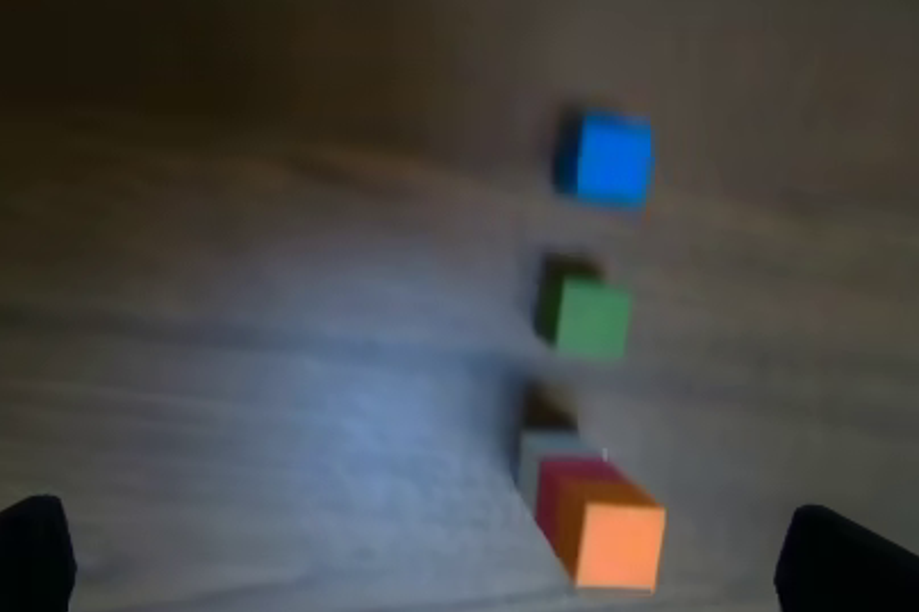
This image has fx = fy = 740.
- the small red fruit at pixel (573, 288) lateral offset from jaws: no small red fruit in this image
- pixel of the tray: not in frame
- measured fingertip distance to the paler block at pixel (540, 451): 18.3 centimetres
